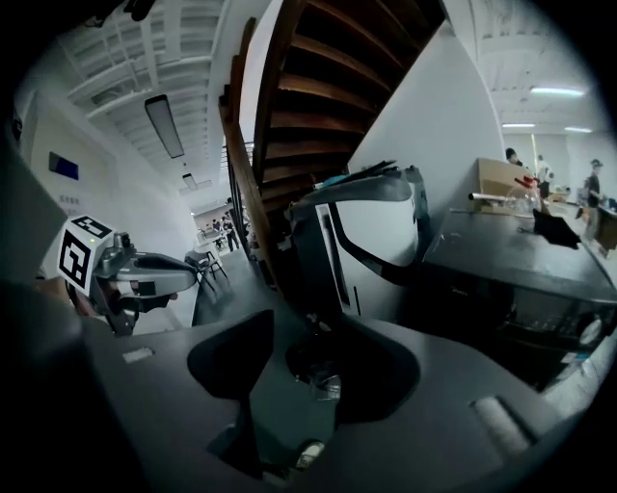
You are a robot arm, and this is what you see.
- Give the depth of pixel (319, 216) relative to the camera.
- Roughly 67 cm.
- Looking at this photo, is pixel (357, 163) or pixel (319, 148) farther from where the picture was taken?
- Farther: pixel (357, 163)
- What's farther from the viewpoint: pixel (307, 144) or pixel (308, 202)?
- Farther: pixel (307, 144)
